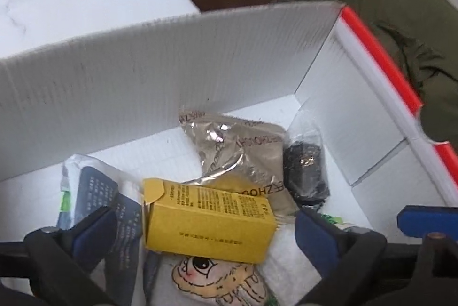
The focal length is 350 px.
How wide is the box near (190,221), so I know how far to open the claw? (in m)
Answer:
0.040 m
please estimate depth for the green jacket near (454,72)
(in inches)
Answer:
17.6 in
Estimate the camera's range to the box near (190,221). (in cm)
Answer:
18.5 cm
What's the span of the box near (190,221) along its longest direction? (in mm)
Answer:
72 mm
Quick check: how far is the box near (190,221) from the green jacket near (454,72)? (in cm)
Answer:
49.4 cm
